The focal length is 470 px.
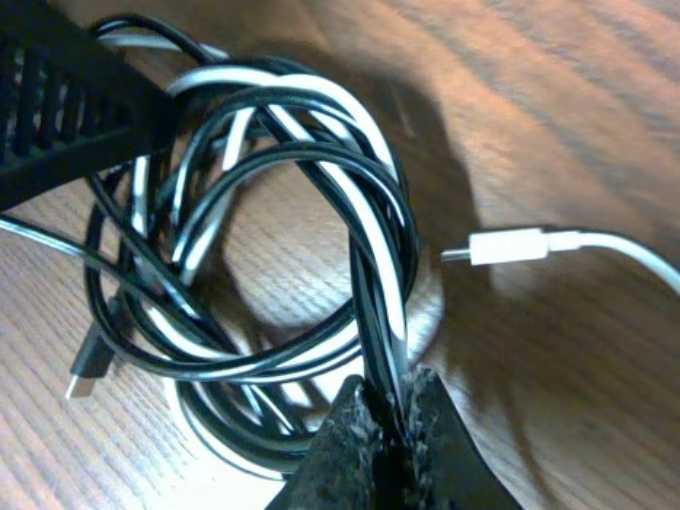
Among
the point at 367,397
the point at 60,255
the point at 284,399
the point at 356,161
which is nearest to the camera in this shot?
the point at 367,397

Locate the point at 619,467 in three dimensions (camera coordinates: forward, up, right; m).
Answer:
(0.103, -0.049, 0.064)

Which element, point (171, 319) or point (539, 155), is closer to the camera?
point (539, 155)

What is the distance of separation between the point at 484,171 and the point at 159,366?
0.10 m

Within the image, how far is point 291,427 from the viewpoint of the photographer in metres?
0.13

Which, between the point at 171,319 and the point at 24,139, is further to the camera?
the point at 171,319

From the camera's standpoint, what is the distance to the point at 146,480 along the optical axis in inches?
6.11

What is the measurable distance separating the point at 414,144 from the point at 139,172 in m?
0.08

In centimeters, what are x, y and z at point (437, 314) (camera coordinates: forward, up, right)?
(11.9, -1.5, 2.5)

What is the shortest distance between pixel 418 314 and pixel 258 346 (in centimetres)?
4.9

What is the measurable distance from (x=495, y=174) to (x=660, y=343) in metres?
0.05

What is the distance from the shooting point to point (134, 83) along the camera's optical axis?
0.404 ft

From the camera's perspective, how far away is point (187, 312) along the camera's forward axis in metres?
0.14

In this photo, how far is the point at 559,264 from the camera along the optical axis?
10.8 centimetres

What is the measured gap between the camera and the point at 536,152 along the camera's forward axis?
0.11m

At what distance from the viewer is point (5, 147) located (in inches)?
4.27

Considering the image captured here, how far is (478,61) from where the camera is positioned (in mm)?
116

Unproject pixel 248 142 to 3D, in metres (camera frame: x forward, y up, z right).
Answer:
(0.138, 0.032, -0.026)

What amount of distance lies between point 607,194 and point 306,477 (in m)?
0.09

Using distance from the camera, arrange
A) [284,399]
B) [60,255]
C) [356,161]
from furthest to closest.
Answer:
[60,255], [284,399], [356,161]

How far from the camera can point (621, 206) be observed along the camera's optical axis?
0.10 meters

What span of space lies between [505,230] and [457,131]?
2.8 cm
